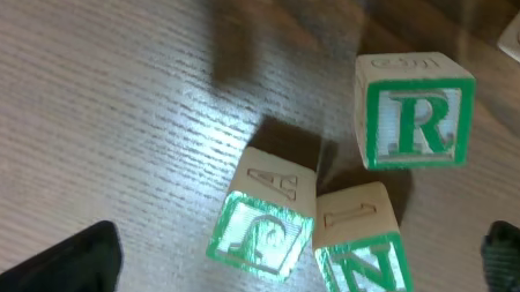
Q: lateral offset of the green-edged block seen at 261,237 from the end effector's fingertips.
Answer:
Close to 1.1 cm left.
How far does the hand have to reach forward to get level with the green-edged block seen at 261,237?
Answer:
2.2 cm forward.
